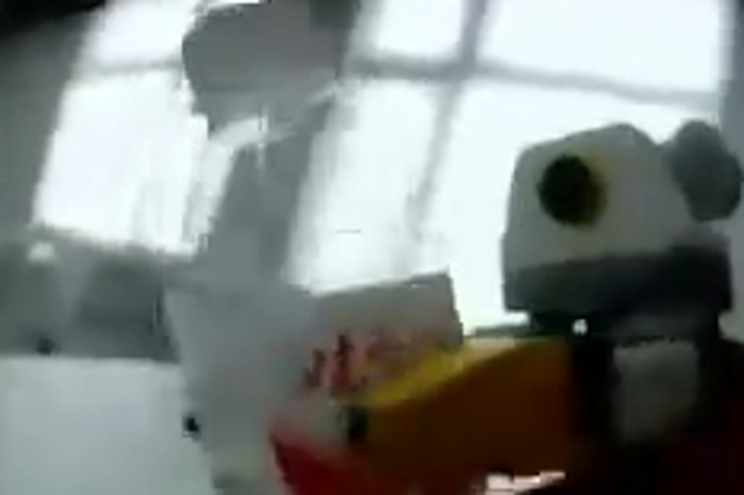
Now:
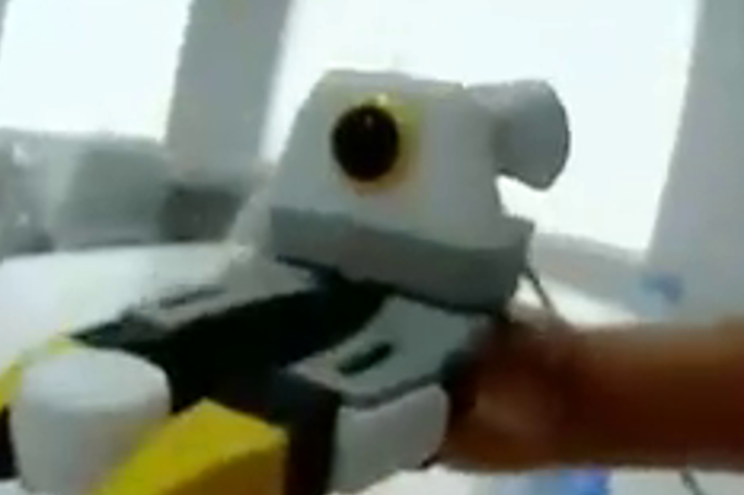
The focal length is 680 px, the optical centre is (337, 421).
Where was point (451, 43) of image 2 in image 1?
[473, 177]
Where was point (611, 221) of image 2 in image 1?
hidden
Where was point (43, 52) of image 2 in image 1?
[90, 157]
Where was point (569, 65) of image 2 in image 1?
hidden
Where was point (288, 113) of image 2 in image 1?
[311, 241]
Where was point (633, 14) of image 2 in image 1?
hidden
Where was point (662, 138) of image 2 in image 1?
hidden
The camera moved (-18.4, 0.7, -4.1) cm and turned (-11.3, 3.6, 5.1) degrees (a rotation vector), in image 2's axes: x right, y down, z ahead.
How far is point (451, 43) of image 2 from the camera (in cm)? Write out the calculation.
Match in image 1: (473, 177)
Lens distortion: too large to triangulate
Estimated depth ≈ 247.2 cm
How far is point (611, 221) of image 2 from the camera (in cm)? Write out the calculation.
Match in image 1: hidden, so can't triangulate
Estimated depth ≈ 235.4 cm
